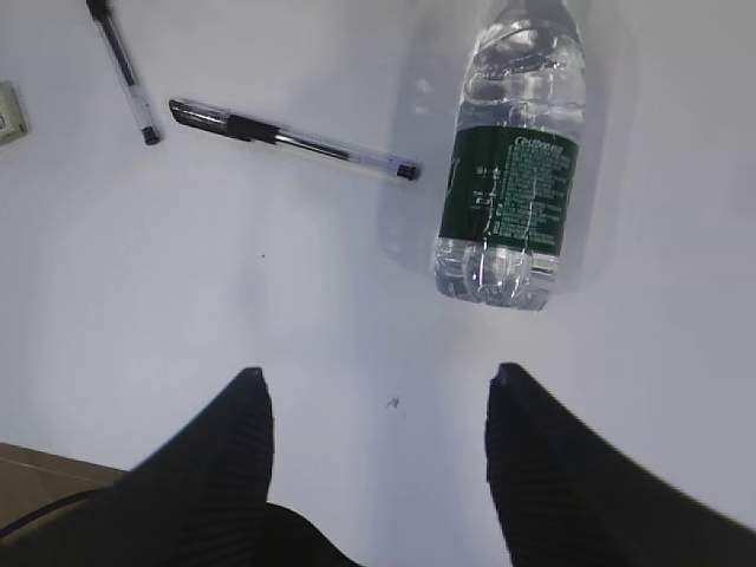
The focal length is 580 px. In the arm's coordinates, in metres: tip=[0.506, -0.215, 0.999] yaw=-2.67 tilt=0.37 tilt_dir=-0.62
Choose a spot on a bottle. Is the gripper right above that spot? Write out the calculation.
Bottle: at (523, 93)
Spot straight below the gripper: (433, 268)
Gap right in the picture ~ 0.043 m
Gap up in the picture ~ 0.087 m
Picture right, in the arm's axes = (cos(yaw), sin(yaw)) = (cos(-2.67), sin(-2.67)) = (-0.891, -0.454)
Picture up, in the arm's axes = (-sin(yaw), cos(yaw)) = (0.454, -0.891)
Move = gap right * picture right + gap up * picture up = 0.043 * (-0.891, -0.454) + 0.087 * (0.454, -0.891) = (0.001, -0.097) m
Goal = tip + move = (0.506, -0.215) + (0.001, -0.097) = (0.507, -0.312) m
Length of the move = sqrt(0.001**2 + (-0.097)**2) = 0.097 m
Lined up (within 0.02 m)? 0.097 >= 0.02, so no
